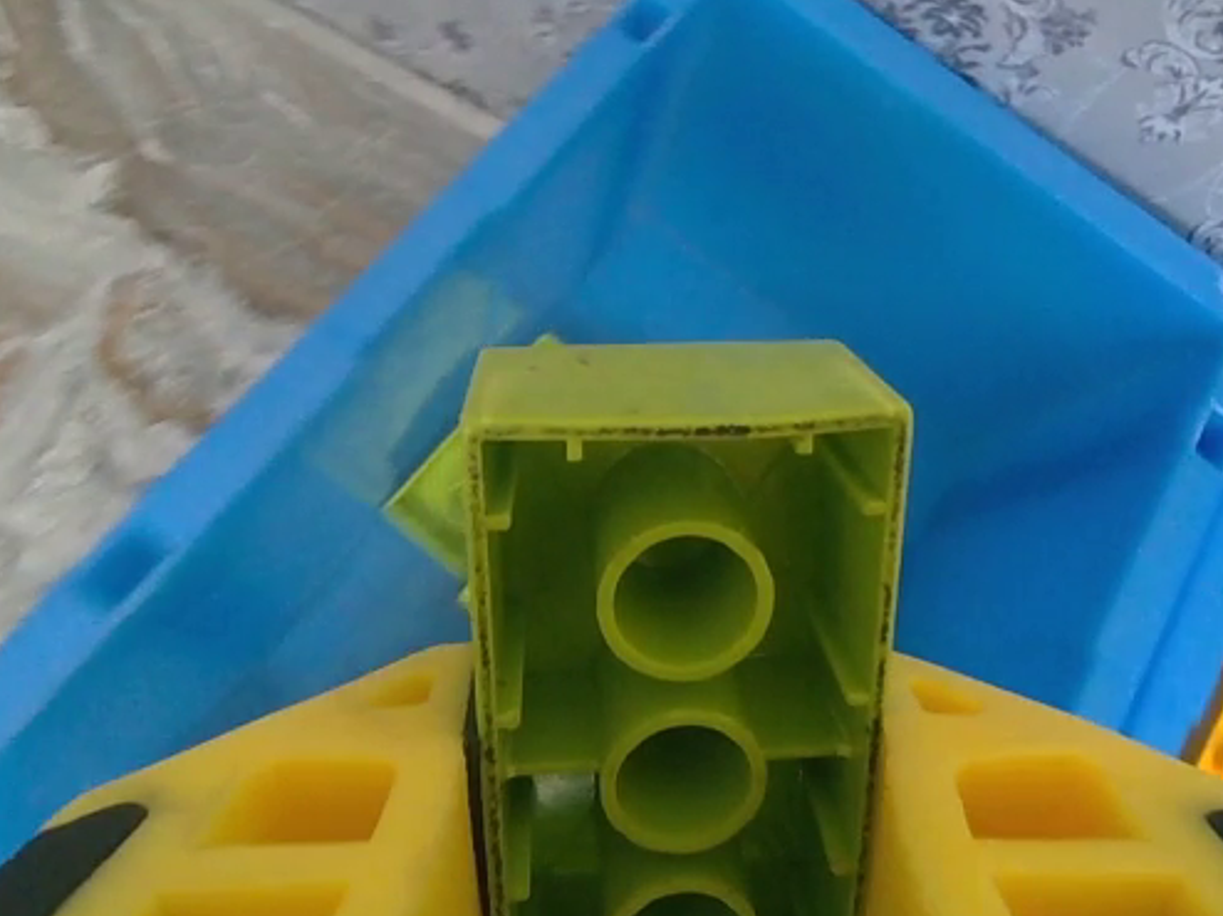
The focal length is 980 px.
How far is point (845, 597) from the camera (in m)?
0.077
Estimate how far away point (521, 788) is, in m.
0.082
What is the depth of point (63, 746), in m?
0.150
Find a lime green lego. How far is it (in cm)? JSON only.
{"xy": [687, 506], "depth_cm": 7.3}
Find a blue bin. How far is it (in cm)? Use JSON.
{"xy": [748, 164], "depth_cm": 24.9}
